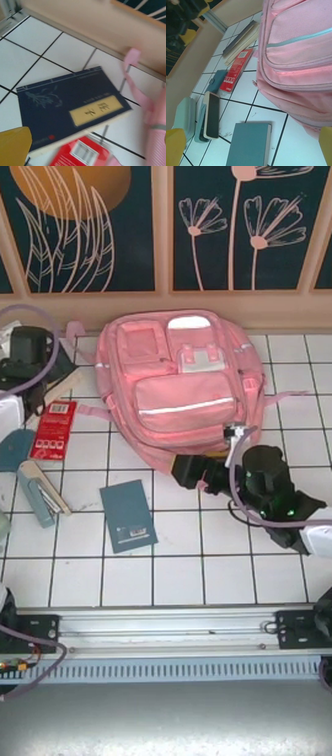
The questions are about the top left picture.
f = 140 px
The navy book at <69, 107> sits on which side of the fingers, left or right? left
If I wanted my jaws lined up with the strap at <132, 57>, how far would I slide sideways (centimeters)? right 9.0 cm
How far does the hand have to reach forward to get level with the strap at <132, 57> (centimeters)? 27.9 cm
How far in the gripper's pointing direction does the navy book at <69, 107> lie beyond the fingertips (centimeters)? 13.7 cm
